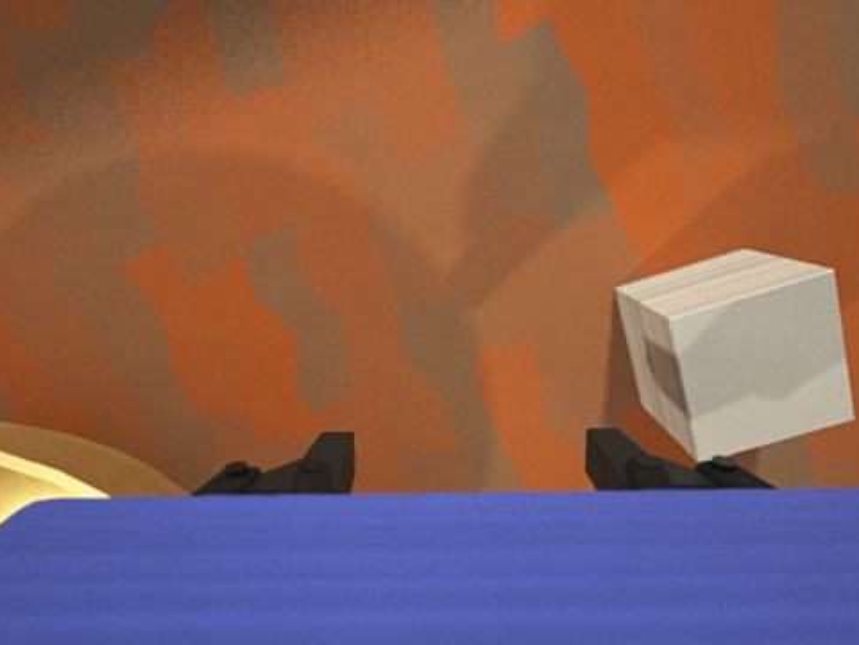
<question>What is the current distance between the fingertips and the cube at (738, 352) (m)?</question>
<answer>0.066 meters.</answer>
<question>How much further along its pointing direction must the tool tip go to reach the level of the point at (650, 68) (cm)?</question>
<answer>3.4 centimeters.</answer>
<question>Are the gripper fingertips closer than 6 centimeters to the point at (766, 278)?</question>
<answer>No.</answer>
